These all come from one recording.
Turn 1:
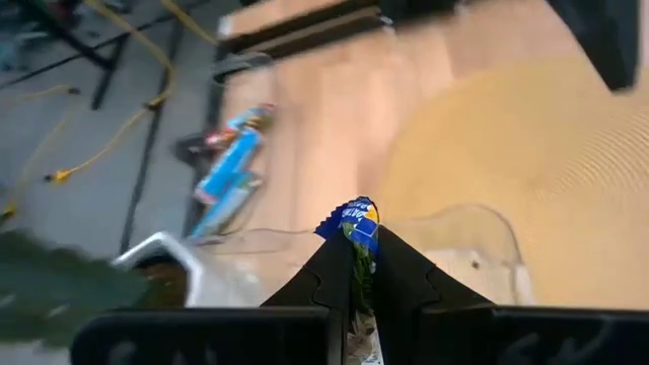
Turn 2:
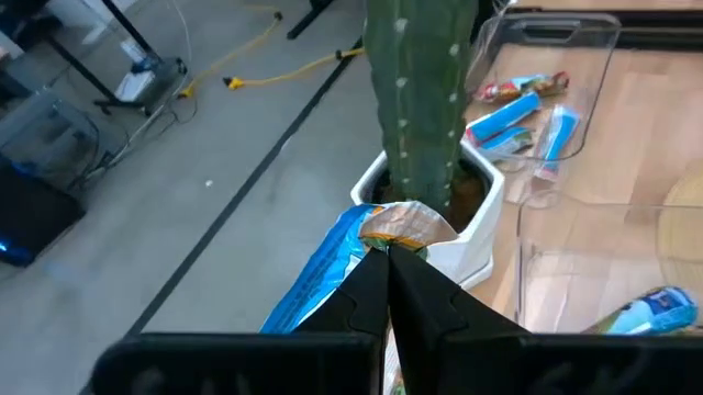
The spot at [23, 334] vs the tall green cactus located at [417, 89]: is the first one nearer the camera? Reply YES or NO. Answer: NO
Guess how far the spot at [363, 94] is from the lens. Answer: 2.13 metres
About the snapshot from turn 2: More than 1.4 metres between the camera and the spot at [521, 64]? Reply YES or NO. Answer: NO
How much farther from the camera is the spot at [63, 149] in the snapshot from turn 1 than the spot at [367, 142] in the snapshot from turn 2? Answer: 0.73 metres
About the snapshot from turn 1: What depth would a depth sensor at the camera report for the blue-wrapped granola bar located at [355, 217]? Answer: 0.10 metres
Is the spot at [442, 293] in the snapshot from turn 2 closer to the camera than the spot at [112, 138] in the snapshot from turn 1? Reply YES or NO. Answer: YES
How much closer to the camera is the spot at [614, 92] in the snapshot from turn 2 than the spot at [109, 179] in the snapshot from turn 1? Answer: 1.67 metres
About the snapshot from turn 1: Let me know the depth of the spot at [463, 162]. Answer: 0.38 metres
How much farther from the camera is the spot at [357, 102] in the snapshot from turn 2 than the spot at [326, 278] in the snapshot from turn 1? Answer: 2.03 metres
